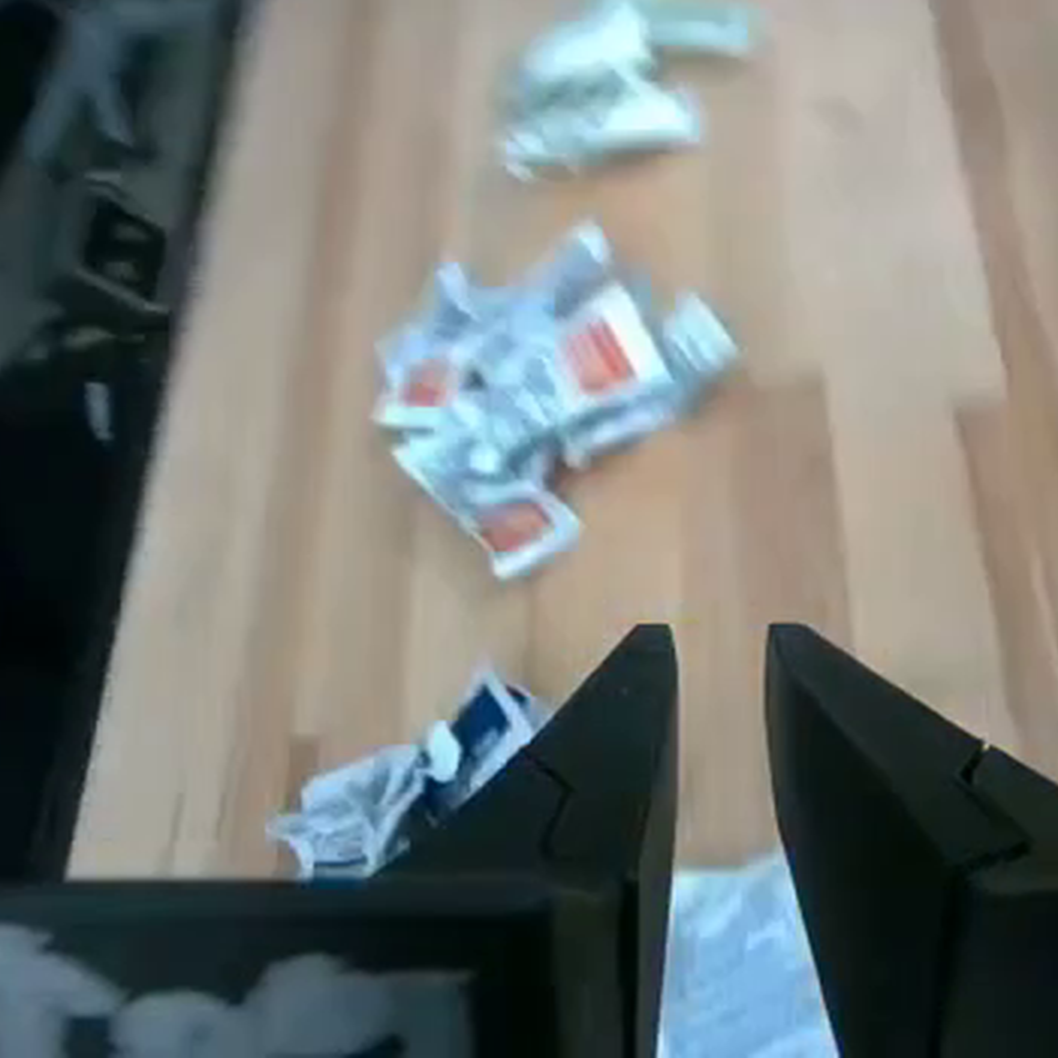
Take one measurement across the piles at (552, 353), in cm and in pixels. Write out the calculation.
Actual size ≈ 9.0 cm
Opposite edges: (425, 494), (626, 273)
Size in the image = √((626 - 425)² + (494 - 273)²) = 299 px
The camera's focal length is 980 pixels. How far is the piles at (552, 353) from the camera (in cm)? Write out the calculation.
Depth = focal length × actual size / size in the image = 980 × 9.0 / 299 = 29.5 cm
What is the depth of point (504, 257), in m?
0.33
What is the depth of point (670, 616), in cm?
25.5
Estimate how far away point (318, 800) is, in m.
0.28
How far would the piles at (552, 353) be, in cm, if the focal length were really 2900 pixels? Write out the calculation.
Depth = focal length × actual size / size in the image = 2900 × 9.0 / 299 = 87.3 cm
